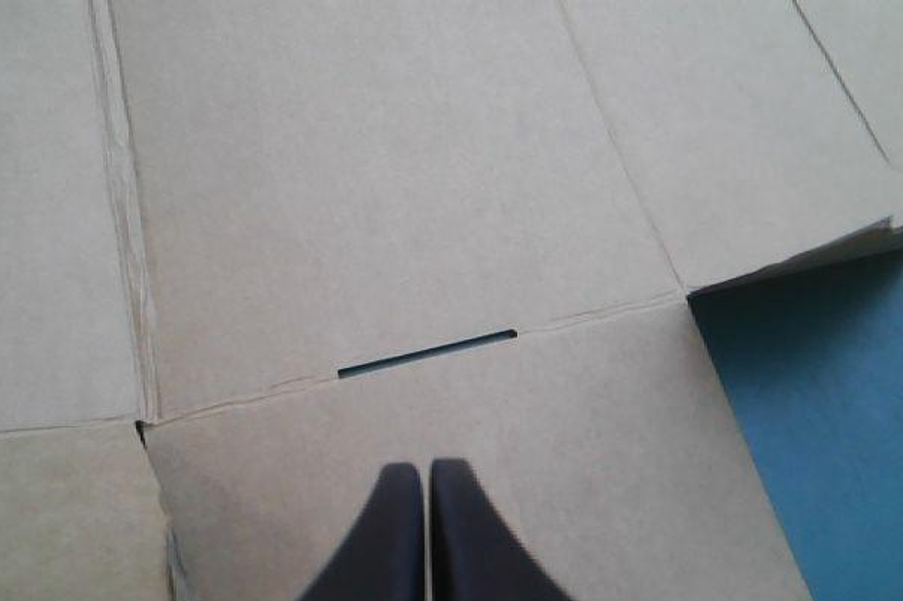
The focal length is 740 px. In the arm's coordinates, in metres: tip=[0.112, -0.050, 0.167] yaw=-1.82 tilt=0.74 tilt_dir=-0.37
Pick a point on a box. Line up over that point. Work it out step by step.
Box: at (396, 226)
Where the gripper would land: (391, 556)
Offset right in the picture: about 0.003 m
Offset up in the picture: about 0.105 m
Picture right, in the arm's axes = (cos(yaw), sin(yaw)) = (cos(-1.82), sin(-1.82)) = (-0.247, -0.969)
Picture up, in the arm's axes = (-sin(yaw), cos(yaw)) = (0.969, -0.247)
Move = offset right * picture right + offset up * picture up = 0.003 * (-0.247, -0.969) + 0.105 * (0.969, -0.247) = (0.101, -0.029) m
Goal = tip + move = (0.112, -0.050) + (0.101, -0.029) = (0.213, -0.079) m
Distance to move = sqrt(0.101^2 + (-0.029)^2) = 0.105 m
Lined up already (within 0.02 m)? 0.105 >= 0.02, so no
